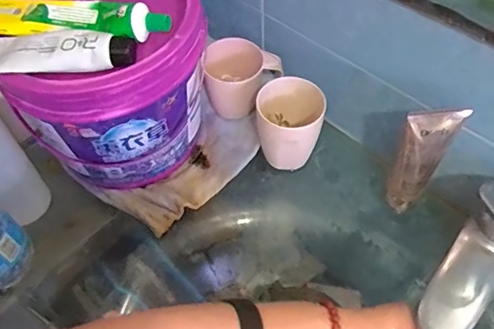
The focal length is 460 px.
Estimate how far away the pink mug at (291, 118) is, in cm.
55.1
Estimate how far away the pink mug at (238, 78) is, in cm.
60.0
